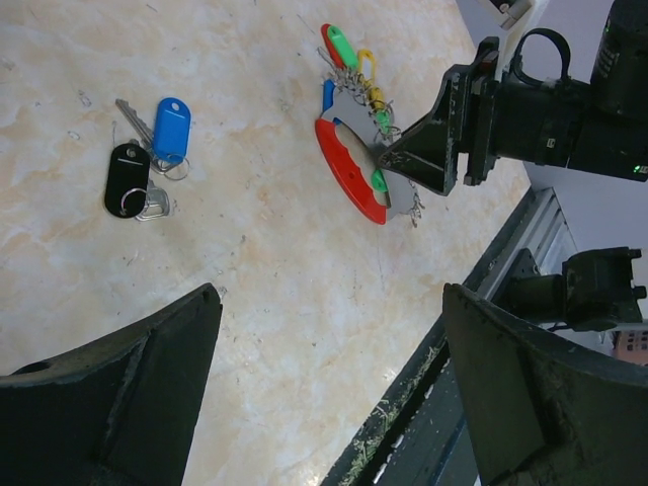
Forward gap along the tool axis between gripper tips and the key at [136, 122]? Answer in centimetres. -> 14.1 centimetres
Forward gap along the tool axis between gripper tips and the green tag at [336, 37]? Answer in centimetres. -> 33.7 centimetres
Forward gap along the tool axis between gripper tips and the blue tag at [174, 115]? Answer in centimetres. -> 15.8 centimetres
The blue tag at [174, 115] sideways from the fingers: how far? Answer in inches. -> 4.3 inches left
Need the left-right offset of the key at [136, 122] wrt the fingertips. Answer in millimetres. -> 127 millimetres left
